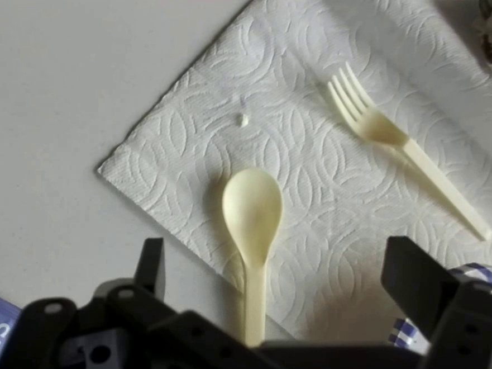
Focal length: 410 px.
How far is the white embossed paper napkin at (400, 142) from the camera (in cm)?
26.3
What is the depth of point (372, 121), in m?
0.258
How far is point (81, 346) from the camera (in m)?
0.110
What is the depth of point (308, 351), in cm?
9.4
